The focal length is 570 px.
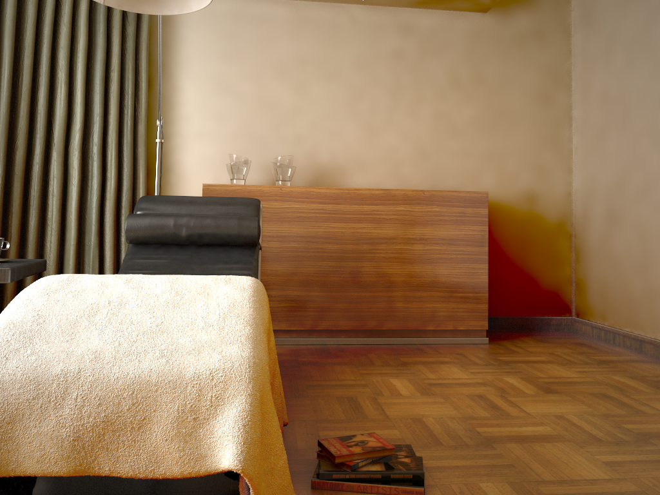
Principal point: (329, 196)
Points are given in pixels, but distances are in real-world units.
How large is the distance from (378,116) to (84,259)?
6.57 ft

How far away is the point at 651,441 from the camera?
5.90 feet

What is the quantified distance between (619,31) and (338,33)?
174 centimetres

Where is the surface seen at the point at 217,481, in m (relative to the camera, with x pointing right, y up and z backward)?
(-0.29, -0.73, -1.45)

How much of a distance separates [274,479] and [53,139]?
248cm

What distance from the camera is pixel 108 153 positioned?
321cm

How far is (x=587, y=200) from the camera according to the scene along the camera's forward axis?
3751 millimetres

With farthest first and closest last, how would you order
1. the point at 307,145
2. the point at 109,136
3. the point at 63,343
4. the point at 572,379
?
1. the point at 307,145
2. the point at 109,136
3. the point at 572,379
4. the point at 63,343

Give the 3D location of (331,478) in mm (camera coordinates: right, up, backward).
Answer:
(4, -705, -1421)

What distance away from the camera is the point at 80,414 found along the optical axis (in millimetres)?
1064

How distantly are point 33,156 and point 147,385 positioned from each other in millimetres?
2254

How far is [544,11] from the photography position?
3.98 m

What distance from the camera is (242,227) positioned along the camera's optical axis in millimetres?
2456

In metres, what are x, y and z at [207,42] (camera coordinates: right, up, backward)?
(-0.79, 1.00, -3.69)

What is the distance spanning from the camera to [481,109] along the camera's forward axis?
3881mm

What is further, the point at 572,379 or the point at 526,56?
the point at 526,56

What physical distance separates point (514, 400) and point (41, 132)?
259 cm

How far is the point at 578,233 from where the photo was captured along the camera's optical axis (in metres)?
3.85

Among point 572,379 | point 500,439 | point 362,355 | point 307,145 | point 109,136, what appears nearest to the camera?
point 500,439

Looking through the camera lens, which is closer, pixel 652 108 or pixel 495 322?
pixel 652 108

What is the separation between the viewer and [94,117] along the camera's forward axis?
3165 millimetres

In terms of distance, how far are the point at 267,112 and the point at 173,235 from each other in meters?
1.50

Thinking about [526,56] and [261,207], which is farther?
[526,56]
